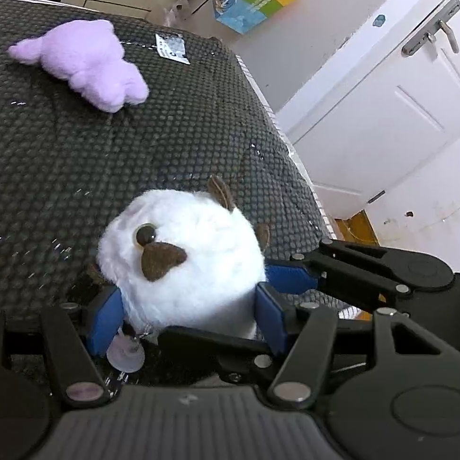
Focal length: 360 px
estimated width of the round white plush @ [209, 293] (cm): 7
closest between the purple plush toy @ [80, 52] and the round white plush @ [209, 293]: round white plush
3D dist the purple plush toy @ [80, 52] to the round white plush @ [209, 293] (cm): 21
